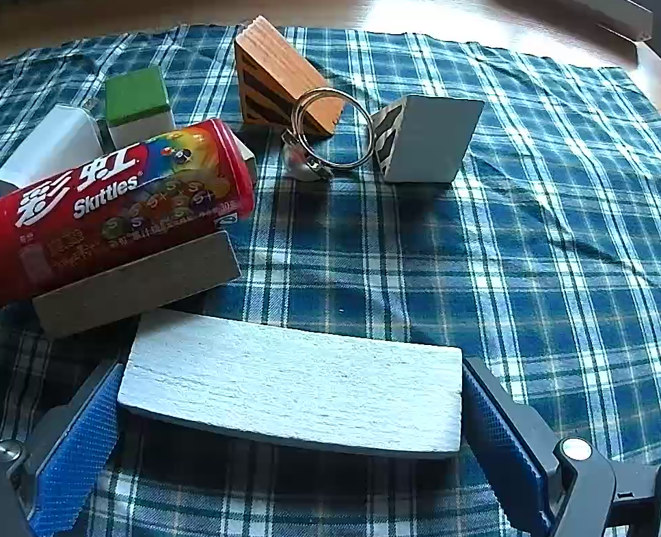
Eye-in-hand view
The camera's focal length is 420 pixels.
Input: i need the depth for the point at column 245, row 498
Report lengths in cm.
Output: 9.9
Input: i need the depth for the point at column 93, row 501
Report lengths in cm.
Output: 9.2
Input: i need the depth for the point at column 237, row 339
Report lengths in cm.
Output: 10.9
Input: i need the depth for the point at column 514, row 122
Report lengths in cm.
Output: 19.6
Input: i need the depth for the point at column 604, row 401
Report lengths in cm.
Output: 12.0
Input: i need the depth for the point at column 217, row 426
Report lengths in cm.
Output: 9.6
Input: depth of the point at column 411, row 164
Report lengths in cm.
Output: 15.3
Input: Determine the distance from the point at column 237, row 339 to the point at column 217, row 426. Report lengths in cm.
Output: 2.4
